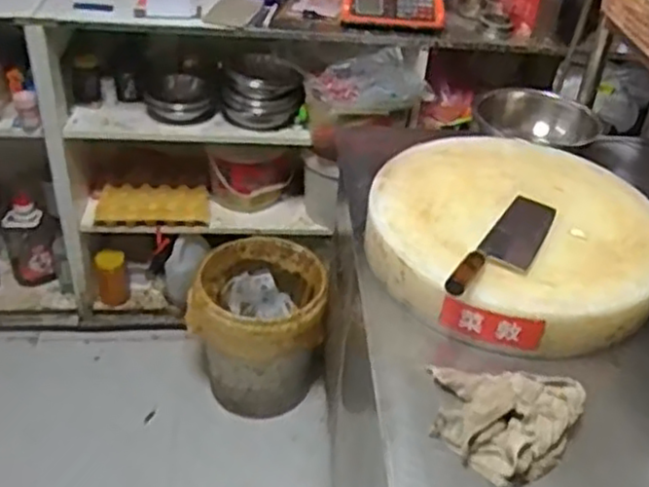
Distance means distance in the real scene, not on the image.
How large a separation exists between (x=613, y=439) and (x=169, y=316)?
1440 mm

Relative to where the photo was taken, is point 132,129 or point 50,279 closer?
point 132,129

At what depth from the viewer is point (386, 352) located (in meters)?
0.999

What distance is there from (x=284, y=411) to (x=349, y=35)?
96.1 centimetres

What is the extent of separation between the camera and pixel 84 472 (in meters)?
1.673

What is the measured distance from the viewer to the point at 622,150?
1506 millimetres

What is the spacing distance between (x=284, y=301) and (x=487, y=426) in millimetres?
1094

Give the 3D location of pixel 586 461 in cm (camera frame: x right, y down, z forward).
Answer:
(32.6, 27.1, 88.1)

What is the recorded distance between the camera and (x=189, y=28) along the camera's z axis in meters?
1.677

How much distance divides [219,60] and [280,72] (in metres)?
0.162

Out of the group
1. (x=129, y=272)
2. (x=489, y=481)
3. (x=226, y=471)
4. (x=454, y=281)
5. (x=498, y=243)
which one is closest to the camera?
(x=489, y=481)

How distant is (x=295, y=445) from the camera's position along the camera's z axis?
1.825 m

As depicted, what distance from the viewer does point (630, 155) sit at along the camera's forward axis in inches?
59.20

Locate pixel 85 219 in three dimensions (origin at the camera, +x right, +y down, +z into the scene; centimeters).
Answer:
(-64.2, -6.4, 197.2)

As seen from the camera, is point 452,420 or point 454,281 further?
point 454,281

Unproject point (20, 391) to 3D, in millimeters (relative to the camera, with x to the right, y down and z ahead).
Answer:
(-837, 408, 2038)

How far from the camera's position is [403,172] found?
1179 millimetres

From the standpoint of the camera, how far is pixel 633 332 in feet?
3.348

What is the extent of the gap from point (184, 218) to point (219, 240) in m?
0.113

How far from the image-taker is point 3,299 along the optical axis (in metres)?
2.103

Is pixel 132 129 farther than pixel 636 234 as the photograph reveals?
Yes

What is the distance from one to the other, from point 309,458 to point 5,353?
36.61 inches

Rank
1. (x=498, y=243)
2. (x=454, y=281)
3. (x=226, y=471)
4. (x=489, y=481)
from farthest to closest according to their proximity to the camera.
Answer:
(x=226, y=471) → (x=498, y=243) → (x=454, y=281) → (x=489, y=481)
